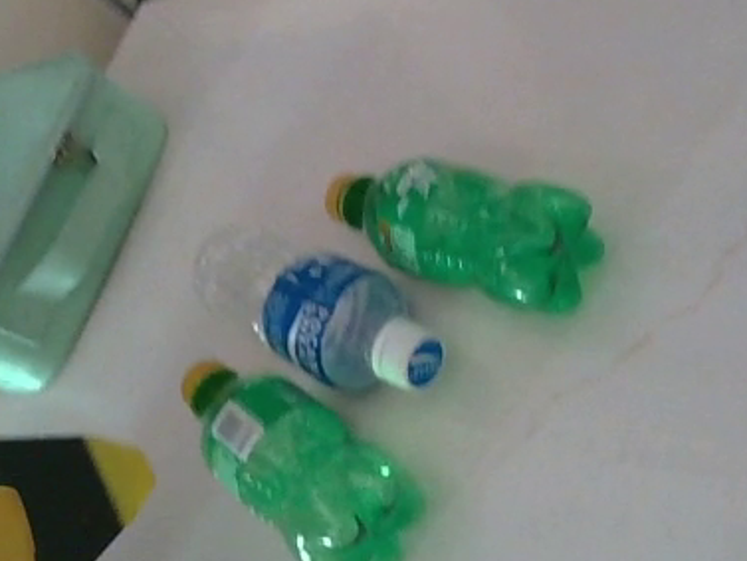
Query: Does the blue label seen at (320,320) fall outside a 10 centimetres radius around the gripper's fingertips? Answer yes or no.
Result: yes
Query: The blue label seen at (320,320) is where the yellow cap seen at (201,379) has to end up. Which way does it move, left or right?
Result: right
